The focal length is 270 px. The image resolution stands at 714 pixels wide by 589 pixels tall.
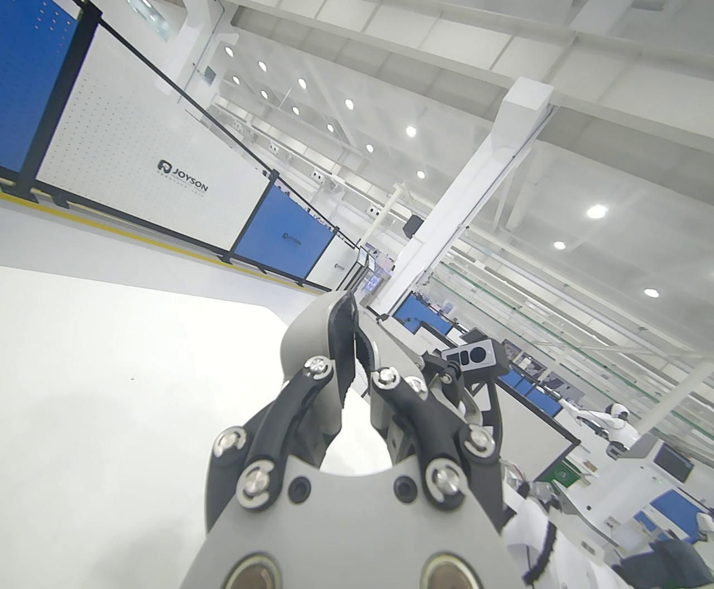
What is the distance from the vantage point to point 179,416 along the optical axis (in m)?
0.30

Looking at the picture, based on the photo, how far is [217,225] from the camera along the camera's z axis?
7.778ft

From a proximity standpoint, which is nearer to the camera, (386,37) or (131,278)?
(131,278)

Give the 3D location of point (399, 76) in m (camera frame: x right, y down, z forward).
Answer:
(0.617, -3.089, 3.288)

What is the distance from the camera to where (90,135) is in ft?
4.81

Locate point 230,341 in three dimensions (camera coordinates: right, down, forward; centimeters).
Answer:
(-24.0, 5.9, 49.8)

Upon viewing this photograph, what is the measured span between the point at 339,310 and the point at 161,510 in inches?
10.25

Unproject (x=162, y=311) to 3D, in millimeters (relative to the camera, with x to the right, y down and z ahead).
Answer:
(-330, -1, 438)

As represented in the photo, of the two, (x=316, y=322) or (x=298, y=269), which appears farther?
(x=298, y=269)

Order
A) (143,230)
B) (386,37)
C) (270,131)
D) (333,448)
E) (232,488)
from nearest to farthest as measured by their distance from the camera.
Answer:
(232,488), (333,448), (143,230), (386,37), (270,131)

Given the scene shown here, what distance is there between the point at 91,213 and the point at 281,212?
1539mm

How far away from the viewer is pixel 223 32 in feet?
13.49

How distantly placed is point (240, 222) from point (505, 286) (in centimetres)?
478.0

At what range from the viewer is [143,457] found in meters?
0.24

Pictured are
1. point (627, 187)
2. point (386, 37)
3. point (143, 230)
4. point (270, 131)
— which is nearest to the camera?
point (143, 230)

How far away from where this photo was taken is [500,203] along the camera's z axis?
3.71 m

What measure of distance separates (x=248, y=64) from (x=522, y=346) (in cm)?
755.6

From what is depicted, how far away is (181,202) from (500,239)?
4674mm

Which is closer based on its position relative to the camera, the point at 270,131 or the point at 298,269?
the point at 298,269

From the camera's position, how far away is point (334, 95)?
413.6cm

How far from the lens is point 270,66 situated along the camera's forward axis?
4582 mm

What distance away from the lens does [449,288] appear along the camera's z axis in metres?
5.00

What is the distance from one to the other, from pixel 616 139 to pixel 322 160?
447.6cm
